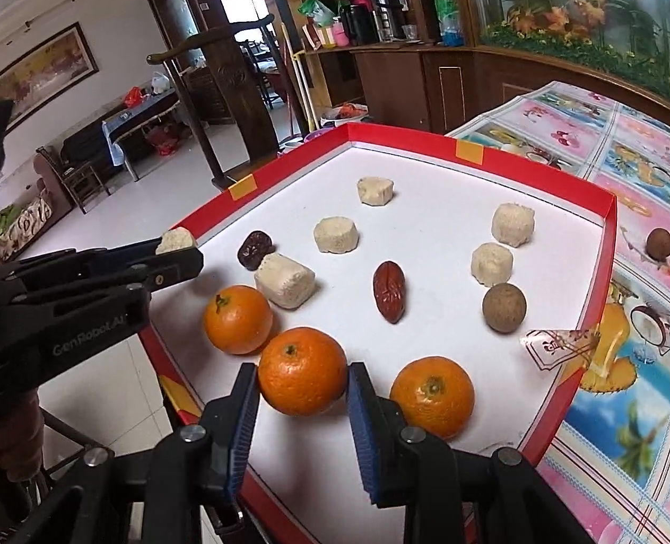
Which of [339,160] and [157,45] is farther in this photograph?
[157,45]

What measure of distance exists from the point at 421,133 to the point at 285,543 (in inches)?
11.29

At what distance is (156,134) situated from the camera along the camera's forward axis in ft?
10.669

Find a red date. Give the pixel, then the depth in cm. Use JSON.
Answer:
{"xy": [390, 291], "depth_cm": 15.5}

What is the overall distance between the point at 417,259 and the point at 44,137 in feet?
16.491

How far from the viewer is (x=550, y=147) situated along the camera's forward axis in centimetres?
28.9

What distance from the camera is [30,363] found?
6.6 cm

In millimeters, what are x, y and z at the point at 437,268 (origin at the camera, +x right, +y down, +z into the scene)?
(57, -3, 177)

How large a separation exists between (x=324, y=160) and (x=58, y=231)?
12.658 ft

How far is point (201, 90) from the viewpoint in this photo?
3.373m

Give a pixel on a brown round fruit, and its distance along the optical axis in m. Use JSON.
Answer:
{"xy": [503, 307], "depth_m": 0.131}

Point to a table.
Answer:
(664, 376)

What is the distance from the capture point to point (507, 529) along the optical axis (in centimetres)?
4.4

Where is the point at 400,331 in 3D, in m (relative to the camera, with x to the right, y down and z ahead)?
(0.032, 0.028, 0.152)

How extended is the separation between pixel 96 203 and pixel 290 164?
11.945ft

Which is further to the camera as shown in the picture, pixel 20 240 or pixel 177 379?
pixel 20 240

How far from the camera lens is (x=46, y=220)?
272.9cm

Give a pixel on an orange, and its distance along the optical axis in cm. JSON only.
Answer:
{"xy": [302, 371], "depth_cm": 10.3}

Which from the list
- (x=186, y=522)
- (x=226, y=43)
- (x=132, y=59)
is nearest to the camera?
(x=186, y=522)

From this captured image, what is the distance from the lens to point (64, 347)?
0.079m

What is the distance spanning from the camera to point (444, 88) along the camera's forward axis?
1.255 metres
